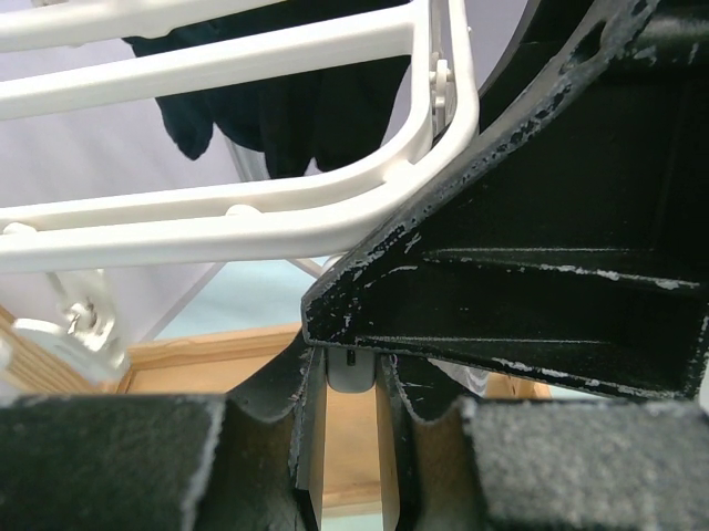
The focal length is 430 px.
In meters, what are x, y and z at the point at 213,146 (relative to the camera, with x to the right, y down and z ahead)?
(-0.255, -0.215, 0.758)

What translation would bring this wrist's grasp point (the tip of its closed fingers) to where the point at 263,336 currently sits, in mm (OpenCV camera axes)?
(-131, 77, 454)

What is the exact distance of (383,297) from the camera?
94 millimetres

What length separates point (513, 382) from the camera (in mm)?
515

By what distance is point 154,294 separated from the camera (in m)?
0.706

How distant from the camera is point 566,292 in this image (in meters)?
0.086

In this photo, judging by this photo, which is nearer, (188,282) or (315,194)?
(315,194)

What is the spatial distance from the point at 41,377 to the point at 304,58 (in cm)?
46.0

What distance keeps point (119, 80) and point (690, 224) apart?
0.668ft

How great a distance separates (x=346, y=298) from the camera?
96 mm

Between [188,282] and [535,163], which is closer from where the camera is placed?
[535,163]

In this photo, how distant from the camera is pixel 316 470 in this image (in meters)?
0.080

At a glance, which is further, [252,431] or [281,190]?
[281,190]

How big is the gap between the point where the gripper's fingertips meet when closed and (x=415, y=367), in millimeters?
57

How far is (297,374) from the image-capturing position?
90mm

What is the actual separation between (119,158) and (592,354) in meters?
0.671

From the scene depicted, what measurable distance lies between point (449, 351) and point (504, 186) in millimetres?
36

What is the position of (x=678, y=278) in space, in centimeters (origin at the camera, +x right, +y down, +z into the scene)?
(5.5, 0.2, 7.4)

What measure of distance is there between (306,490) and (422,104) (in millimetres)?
98

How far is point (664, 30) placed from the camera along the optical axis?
0.064 metres

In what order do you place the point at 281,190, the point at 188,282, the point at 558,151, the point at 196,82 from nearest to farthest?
1. the point at 558,151
2. the point at 281,190
3. the point at 196,82
4. the point at 188,282

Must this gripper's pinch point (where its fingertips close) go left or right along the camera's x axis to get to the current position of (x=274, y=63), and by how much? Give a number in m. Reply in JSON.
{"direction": "left", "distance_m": 0.033}

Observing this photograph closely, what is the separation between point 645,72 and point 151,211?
105mm

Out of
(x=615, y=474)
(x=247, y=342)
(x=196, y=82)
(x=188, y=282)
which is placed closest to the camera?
(x=615, y=474)

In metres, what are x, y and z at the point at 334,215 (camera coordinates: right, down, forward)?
(-0.006, -0.012, 0.098)

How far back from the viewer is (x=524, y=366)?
0.087 metres

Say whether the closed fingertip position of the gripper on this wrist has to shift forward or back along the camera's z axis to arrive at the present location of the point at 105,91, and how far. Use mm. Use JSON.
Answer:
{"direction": "forward", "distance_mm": 33}
